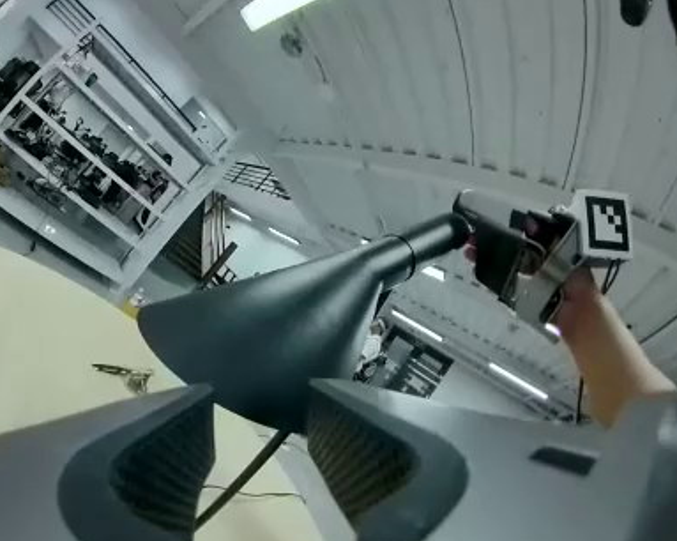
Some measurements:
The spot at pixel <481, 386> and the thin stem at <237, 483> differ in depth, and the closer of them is the thin stem at <237, 483>.
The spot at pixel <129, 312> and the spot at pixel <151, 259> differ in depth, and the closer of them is the spot at pixel <129, 312>.
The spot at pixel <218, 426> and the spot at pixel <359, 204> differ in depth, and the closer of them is the spot at pixel <218, 426>.
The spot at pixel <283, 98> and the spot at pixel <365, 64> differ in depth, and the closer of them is the spot at pixel <365, 64>.
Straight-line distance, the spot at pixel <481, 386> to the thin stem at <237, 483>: 6.74 m.
